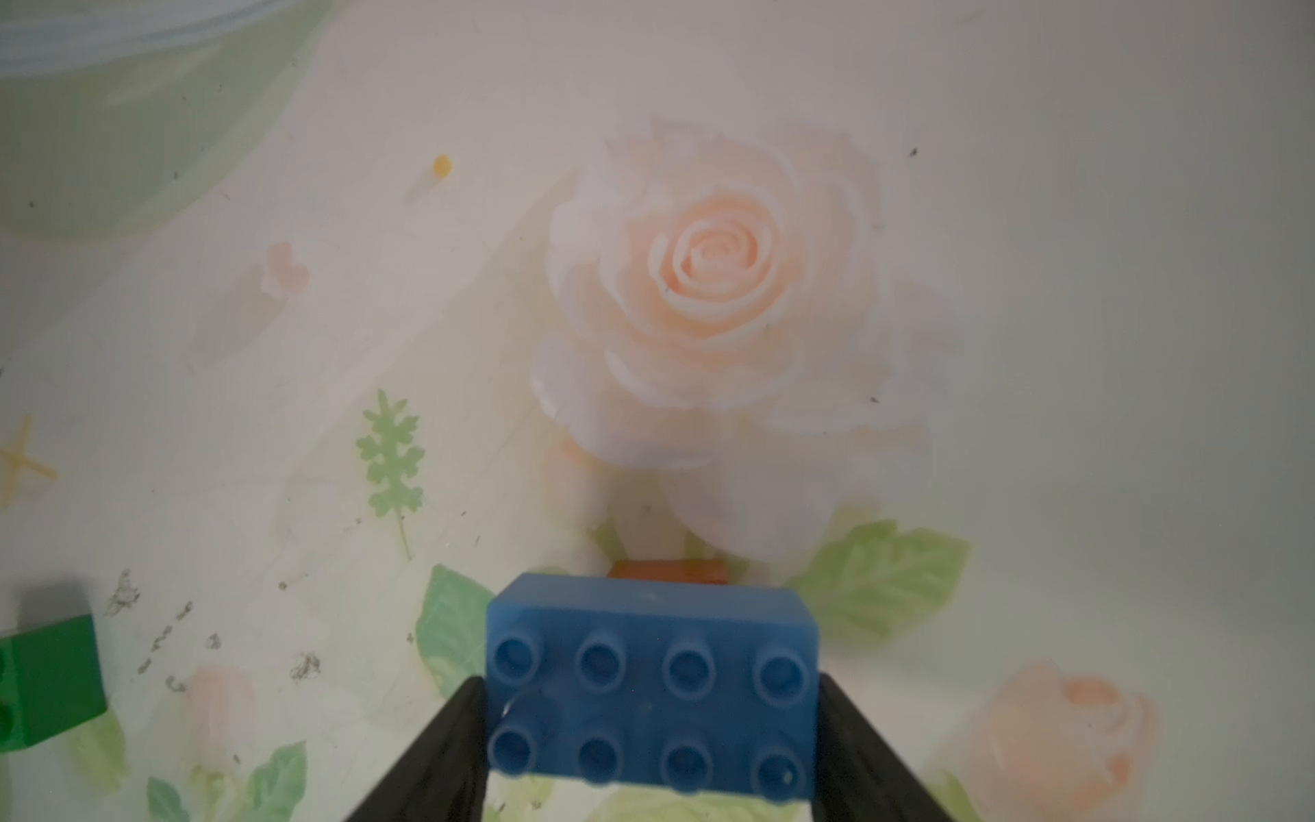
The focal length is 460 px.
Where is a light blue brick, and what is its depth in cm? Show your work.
Location: (655, 683)
Edge pixels: (486, 676), (817, 697)
Apparent size = √((817 − 486)² + (697 − 676)²) = 332 px
Actual size ≈ 6.1 cm
Depth = focal length × actual size / apparent size = 460 × 6.1 / 332 = 8.5 cm
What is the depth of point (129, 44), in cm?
15.5
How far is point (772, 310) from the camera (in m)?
0.13
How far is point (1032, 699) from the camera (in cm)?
12.1
